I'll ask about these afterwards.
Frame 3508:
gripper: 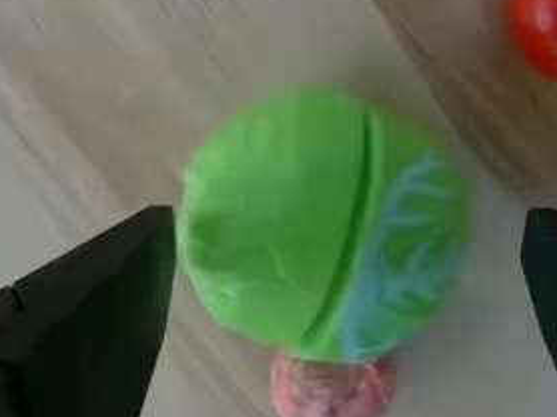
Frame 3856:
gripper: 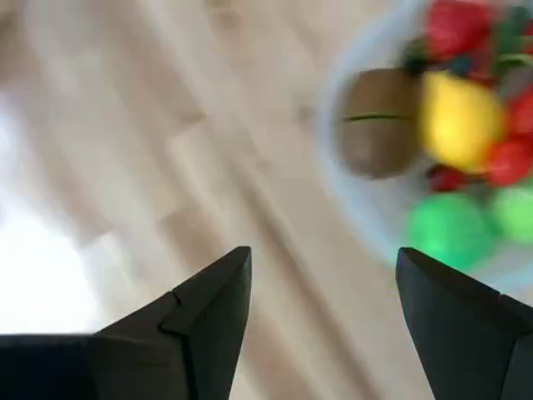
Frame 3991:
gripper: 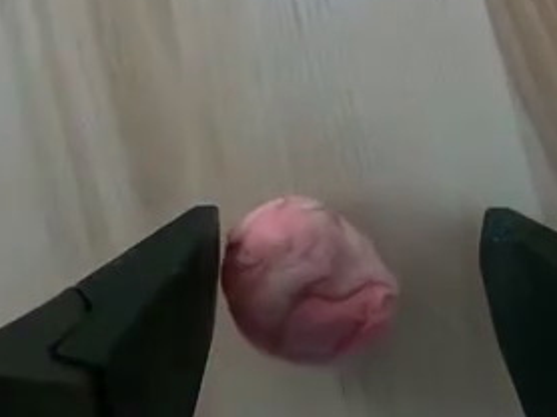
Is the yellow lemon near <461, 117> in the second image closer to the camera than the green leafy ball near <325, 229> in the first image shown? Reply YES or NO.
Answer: NO
